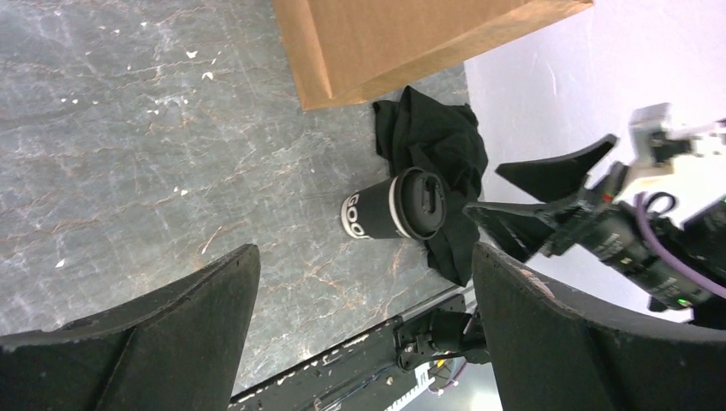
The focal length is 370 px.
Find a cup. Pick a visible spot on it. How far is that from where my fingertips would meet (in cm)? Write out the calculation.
Where the fingertips would meet: pixel (364, 253), depth ≈ 14.9 cm
Cup: pixel (394, 210), depth ≈ 42.8 cm
Ahead = object depth - fingertip depth = 42.8 - 14.9 = 27.9 cm
Right of the fingertips ≈ 3.1 cm
Down from the fingertips ≈ -1.5 cm
Straight-line distance = sqrt(ahead^2 + right^2 + down^2) = sqrt(27.9^2 + 3.1^2 + (-1.5)^2) = 28.1 cm
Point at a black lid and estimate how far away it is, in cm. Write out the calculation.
Location: (422, 188)
Edge pixels: (417, 170), (428, 237)
Apparent span = sqrt((428 - 417)^2 + (237 - 170)^2) = 68 px
True span ≈ 8.1 cm
Depth = focal length * true span / apparent span = 370 * 8.1 / 68 = 44.1 cm
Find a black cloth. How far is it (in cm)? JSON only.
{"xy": [427, 134], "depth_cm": 61.0}
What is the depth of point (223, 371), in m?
0.111
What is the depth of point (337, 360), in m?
0.471
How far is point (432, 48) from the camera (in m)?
0.331
